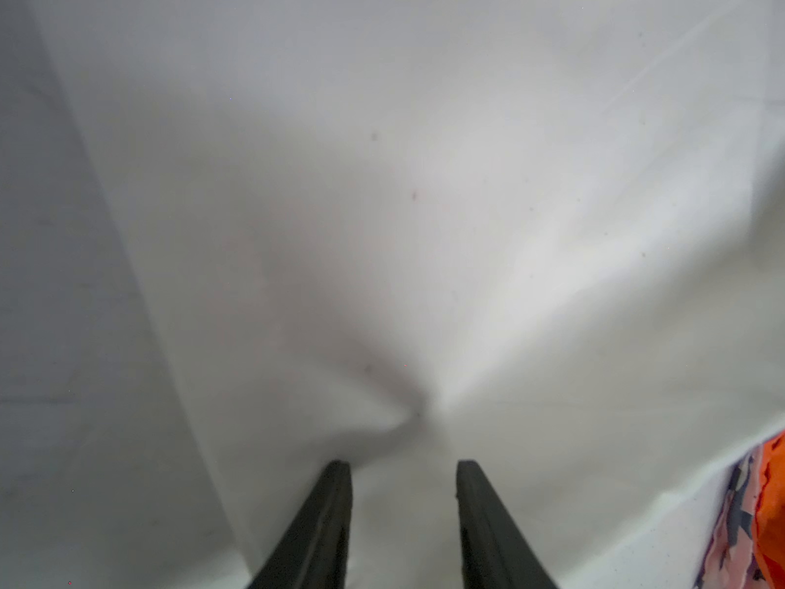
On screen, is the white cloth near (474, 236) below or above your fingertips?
In the 2D image, the white cloth near (474, 236) is above the fingertips.

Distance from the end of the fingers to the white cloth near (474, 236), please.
6.9 cm from the fingertips.

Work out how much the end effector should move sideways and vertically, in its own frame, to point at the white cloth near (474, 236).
Shift 2.1 cm right and 5.6 cm up.

